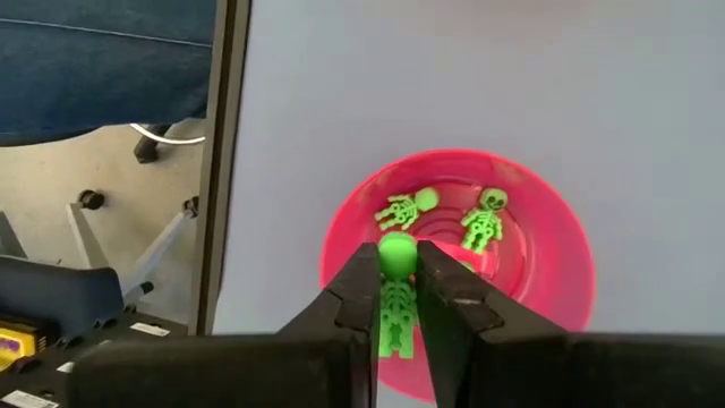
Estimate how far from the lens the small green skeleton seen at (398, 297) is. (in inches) 3.7 inches.
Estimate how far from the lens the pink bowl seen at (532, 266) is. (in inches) 7.5 inches.
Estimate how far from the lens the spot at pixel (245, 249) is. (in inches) 9.0 inches.
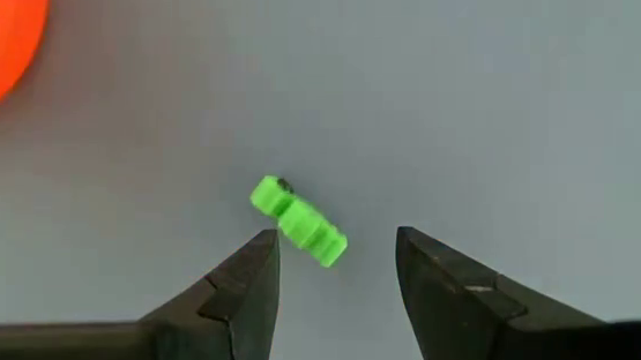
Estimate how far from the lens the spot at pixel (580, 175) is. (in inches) 5.4 inches.
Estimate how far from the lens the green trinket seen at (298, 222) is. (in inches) 4.6 inches.
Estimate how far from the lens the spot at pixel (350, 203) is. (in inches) 5.2 inches.
